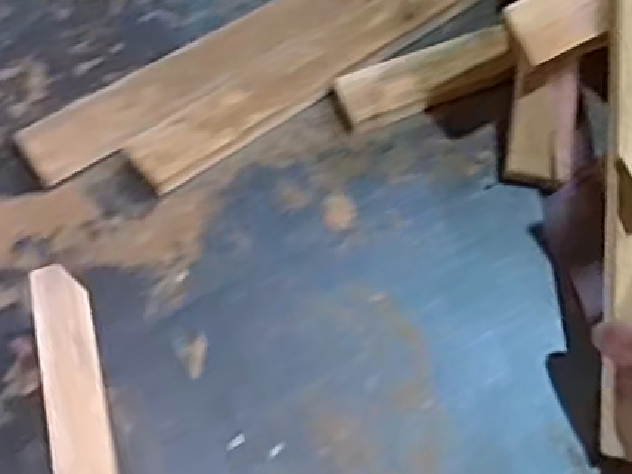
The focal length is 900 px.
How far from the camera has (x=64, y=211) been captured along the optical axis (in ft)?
2.394

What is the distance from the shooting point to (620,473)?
60.2cm

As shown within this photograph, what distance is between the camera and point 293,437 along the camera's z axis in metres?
0.635

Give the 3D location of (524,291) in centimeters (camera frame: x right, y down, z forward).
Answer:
(16.3, 4.2, 68.2)

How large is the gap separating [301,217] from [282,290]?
0.214 ft

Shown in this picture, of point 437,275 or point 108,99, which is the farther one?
point 108,99

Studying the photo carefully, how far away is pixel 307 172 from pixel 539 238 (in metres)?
0.199

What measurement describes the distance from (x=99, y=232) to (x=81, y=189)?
4.0cm

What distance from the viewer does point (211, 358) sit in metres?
0.669

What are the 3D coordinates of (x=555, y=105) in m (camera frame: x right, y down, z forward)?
(0.205, -0.112, 0.737)

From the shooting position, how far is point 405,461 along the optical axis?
62.0cm

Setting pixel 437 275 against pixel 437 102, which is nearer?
pixel 437 275

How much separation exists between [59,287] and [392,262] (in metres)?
0.244

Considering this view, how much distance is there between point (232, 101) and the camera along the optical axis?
76.6cm

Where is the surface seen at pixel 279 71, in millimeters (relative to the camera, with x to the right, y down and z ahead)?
(-29, -144, 780)

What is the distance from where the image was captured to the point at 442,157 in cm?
75.6

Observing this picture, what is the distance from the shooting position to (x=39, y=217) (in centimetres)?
72.8

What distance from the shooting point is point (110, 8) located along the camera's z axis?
2.775 ft

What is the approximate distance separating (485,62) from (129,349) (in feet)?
1.221

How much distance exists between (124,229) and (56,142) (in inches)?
3.74
